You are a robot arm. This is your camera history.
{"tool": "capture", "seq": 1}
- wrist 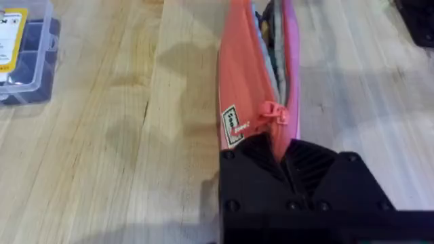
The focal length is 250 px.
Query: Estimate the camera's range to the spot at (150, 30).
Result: About 34.1 cm
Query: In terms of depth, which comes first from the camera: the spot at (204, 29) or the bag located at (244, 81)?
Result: The bag located at (244, 81)
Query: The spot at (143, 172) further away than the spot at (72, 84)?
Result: No
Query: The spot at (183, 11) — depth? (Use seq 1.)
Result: About 36.5 cm
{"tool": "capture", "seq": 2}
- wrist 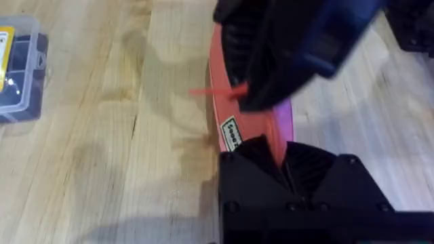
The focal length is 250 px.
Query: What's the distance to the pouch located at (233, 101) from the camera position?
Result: About 20.6 cm
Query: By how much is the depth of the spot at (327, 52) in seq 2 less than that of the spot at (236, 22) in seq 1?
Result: 10.3 cm
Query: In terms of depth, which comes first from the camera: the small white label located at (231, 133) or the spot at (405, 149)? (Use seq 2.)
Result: The small white label located at (231, 133)
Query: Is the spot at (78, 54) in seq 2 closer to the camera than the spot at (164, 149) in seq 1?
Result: No
